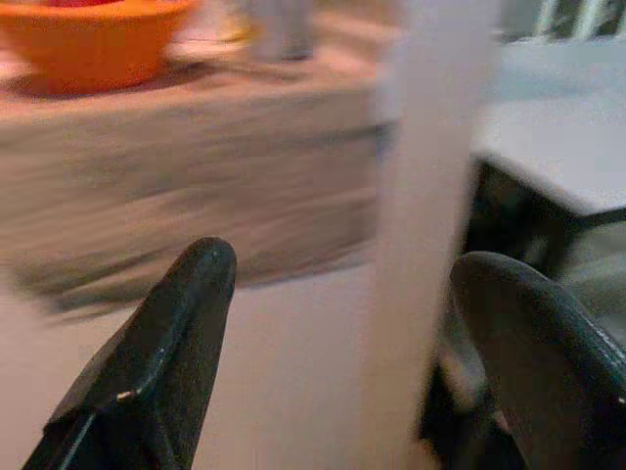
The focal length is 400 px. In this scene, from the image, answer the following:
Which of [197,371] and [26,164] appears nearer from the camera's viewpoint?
[197,371]

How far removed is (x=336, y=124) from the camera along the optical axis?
0.325 meters

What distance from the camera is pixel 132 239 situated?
33.2 cm

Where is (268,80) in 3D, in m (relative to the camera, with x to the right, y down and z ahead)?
(-0.041, -0.134, 0.336)

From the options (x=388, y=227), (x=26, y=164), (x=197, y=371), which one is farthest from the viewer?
(x=388, y=227)

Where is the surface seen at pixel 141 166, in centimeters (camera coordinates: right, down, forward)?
(-13.4, -5.4, 30.1)

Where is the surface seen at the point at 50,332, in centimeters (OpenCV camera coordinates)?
(-25.4, 8.9, 37.6)

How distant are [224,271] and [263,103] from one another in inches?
9.34

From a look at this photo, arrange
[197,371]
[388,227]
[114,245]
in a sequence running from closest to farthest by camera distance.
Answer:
[197,371]
[114,245]
[388,227]

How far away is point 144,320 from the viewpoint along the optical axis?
0.067 m

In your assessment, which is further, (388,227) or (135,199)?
(388,227)

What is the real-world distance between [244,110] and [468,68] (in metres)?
0.188

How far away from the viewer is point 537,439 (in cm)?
7.2

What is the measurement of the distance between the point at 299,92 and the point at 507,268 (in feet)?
0.849

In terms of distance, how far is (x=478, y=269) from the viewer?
0.093 meters

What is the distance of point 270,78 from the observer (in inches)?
13.35

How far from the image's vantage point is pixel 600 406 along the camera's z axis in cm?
5.9

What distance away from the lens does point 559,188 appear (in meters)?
0.338

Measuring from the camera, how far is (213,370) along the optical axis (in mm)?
87

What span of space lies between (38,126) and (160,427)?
28.5 centimetres

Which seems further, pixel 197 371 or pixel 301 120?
pixel 301 120

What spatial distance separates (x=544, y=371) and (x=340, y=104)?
28.1cm

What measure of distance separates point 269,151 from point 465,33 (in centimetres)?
17.9
